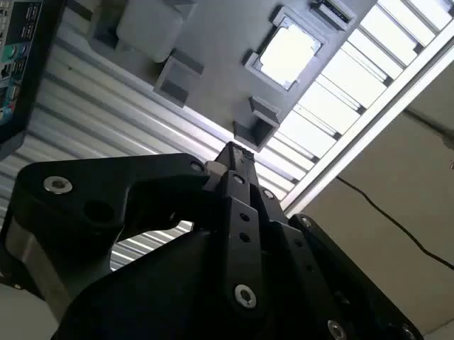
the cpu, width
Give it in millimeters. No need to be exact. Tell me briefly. It measures about 42 mm.
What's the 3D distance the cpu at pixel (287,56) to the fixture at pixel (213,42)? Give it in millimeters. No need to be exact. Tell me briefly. Roughly 74 mm.
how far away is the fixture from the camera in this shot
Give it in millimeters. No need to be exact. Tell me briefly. 279 mm or so.
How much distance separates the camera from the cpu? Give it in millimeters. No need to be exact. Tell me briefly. 273 mm, roughly.
